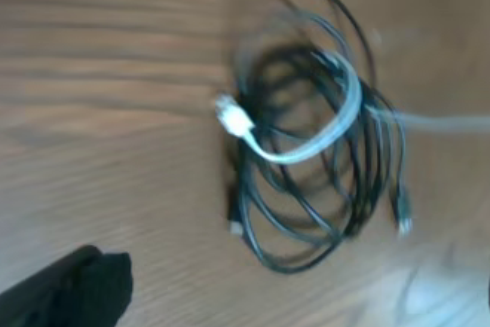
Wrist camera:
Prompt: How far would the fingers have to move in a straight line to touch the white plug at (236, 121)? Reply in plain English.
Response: Right now, the white plug at (236, 121) is 23.9 cm from the gripper tips.

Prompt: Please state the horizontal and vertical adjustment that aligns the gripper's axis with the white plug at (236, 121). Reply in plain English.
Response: The in-plane displacement from the gripper axis to the white plug at (236, 121) amounts to 5.2 cm left and 8.1 cm down.

